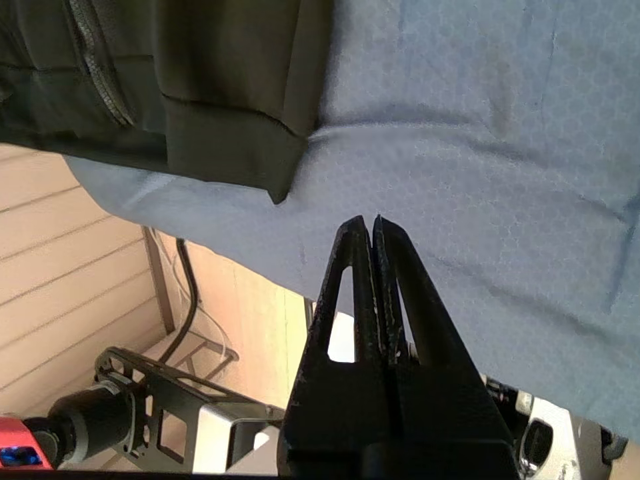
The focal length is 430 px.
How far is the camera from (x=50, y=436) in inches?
19.99

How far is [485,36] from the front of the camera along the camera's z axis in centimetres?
20.9

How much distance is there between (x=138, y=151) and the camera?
1.259 feet

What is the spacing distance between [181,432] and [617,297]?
1.819 feet

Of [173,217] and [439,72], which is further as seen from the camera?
[173,217]

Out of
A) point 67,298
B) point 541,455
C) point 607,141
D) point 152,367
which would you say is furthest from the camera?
point 67,298

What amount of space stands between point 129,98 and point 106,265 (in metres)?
1.34

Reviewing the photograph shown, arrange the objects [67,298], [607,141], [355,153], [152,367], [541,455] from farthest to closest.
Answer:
[67,298] → [152,367] → [541,455] → [355,153] → [607,141]

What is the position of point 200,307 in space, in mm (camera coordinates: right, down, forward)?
(-485, 276, 1748)

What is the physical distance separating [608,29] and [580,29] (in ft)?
0.04

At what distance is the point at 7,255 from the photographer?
123.0cm

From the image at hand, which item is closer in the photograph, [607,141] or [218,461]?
[607,141]

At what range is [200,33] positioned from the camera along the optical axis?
25.9 centimetres

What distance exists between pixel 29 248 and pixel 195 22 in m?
1.30

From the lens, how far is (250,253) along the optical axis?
0.40 metres

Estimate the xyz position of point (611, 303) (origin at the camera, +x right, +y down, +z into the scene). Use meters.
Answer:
(0.157, 0.034, 0.224)

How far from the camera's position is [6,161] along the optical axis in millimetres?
1154

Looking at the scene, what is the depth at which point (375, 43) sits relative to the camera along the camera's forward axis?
0.793 feet

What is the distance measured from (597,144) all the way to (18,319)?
1.56 metres

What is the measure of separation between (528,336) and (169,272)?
5.585ft

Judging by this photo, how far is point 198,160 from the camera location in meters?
0.31

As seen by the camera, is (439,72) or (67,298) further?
(67,298)

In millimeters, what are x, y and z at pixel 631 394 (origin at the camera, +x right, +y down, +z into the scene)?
(184, 91, 245)
